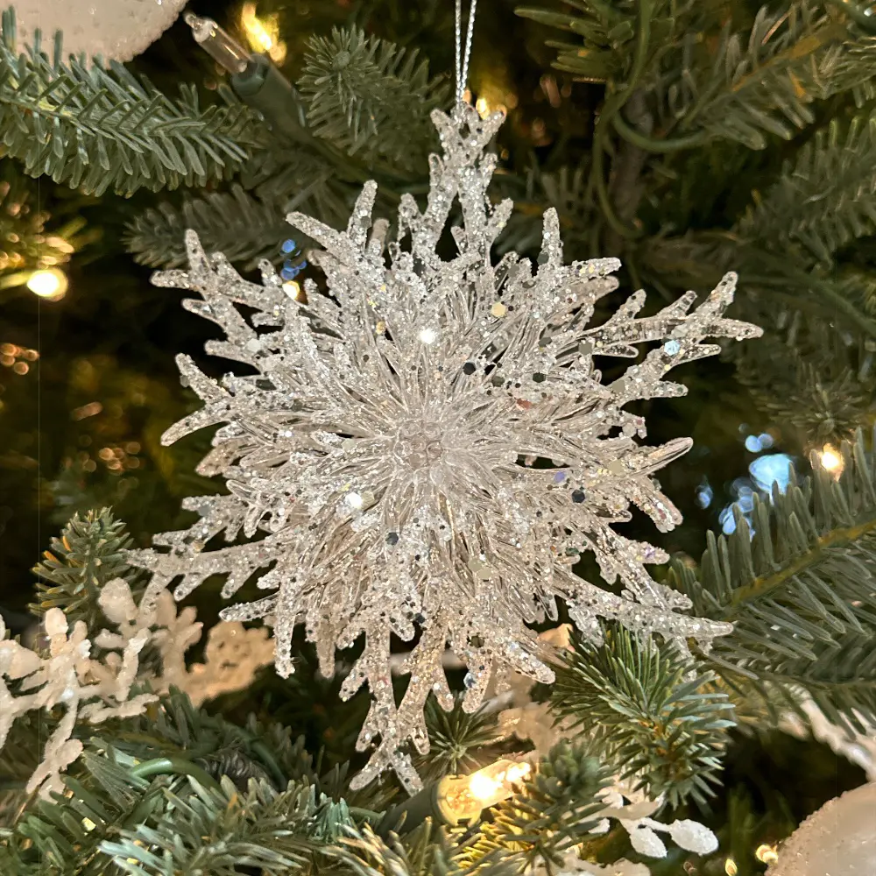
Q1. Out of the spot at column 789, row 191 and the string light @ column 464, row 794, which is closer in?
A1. The string light @ column 464, row 794, I think.

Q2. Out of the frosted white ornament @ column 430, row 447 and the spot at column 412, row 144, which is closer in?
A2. The frosted white ornament @ column 430, row 447, I think.

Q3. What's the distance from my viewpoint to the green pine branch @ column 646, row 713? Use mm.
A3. That's 216 millimeters.

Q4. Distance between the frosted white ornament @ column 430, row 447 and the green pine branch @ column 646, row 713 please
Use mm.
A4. Close to 72 millimeters.

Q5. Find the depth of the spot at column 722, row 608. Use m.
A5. It's roughly 0.245 meters from the lens.

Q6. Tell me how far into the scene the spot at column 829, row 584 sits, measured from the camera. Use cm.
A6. It's about 23.9 centimeters away.

